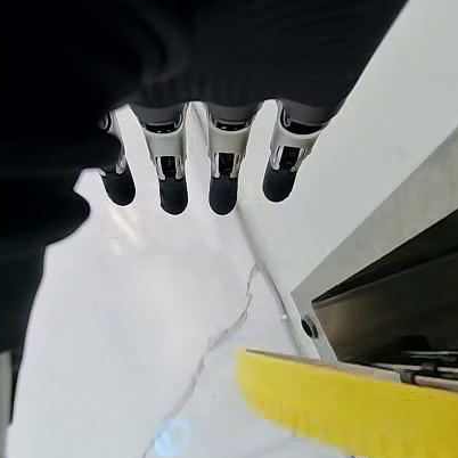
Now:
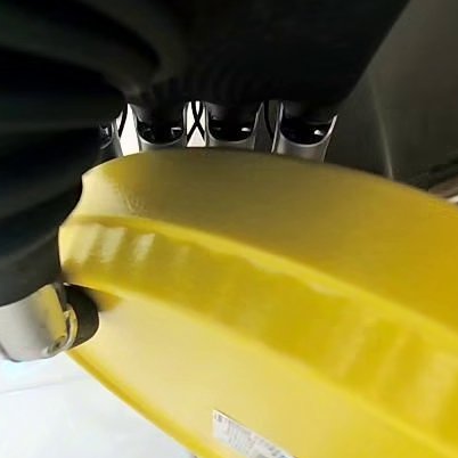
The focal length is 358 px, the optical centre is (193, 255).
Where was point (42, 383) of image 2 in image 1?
out of view
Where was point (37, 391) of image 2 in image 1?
out of view
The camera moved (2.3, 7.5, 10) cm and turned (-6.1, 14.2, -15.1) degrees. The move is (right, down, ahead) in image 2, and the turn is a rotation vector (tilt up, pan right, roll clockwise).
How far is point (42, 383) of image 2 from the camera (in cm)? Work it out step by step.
In image 1: out of view, so can't triangulate
Estimated depth ≈ 40.2 cm
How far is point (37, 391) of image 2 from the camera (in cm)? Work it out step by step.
In image 1: out of view, so can't triangulate
Estimated depth ≈ 40.1 cm
